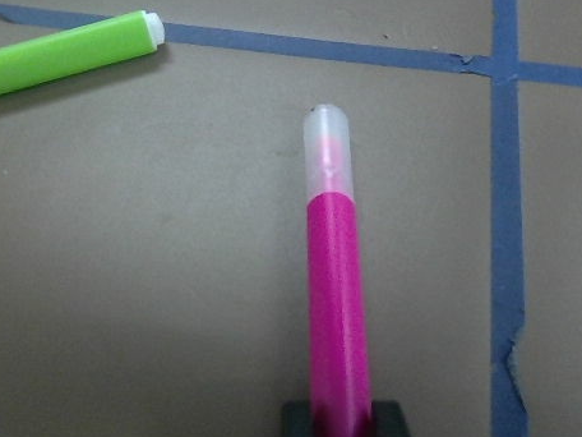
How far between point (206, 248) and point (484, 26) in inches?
5.64

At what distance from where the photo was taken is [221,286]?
0.182m

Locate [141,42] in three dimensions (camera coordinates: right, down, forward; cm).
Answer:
(-5.6, -6.6, 22.4)

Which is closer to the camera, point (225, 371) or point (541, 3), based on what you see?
point (225, 371)

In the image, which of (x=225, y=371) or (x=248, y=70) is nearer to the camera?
(x=225, y=371)

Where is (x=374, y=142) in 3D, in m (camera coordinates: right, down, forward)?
(0.029, -0.027, 0.209)

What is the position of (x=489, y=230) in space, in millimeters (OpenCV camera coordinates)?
(63, 4, 189)

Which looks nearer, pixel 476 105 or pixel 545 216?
pixel 545 216

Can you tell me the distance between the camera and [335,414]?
0.144 m

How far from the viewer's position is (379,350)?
17.0cm

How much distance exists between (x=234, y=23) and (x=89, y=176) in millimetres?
87

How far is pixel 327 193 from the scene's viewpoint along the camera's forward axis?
0.182 m

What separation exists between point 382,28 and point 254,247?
4.28 inches

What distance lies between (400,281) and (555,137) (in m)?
0.081

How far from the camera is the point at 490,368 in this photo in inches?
6.56

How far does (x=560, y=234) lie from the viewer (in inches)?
7.40

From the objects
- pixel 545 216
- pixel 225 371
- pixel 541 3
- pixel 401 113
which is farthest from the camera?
pixel 541 3

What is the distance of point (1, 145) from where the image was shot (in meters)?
0.212

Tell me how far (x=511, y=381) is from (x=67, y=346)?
0.127 metres

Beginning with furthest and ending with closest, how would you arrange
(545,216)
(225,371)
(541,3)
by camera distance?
(541,3) > (545,216) > (225,371)

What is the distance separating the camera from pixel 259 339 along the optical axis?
0.568 feet

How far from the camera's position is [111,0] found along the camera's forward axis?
0.819ft

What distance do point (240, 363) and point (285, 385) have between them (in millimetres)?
14
